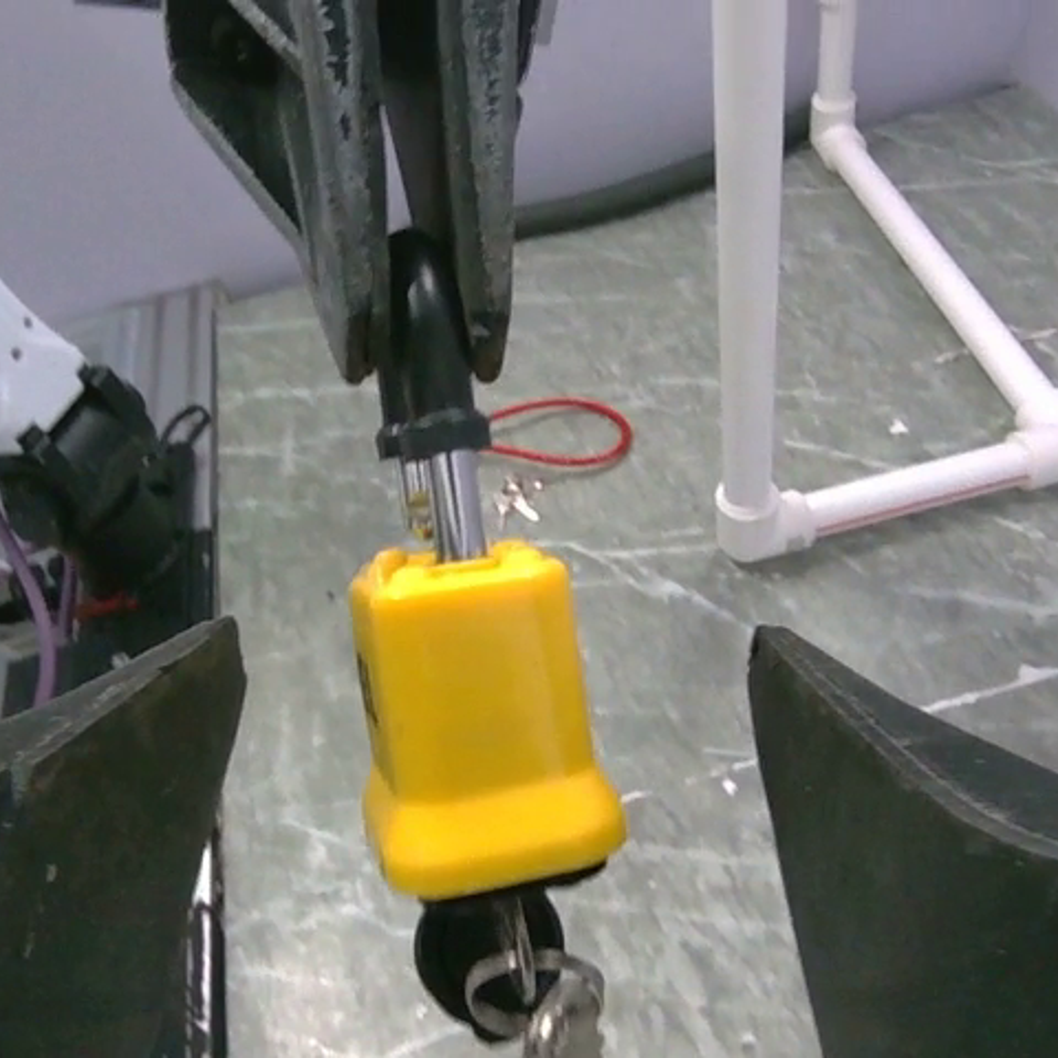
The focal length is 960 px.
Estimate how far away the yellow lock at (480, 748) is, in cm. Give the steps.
True span ≈ 3.5 cm
Edge pixels: (444, 566), (508, 886)
Apparent span = √((508 - 444)² + (886 - 566)²) = 326 px
Depth = focal length · true span / apparent span = 960 · 3.5 / 326 = 10.3 cm
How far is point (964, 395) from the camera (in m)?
0.597
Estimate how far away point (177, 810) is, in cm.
12.2
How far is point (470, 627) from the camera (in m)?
0.103
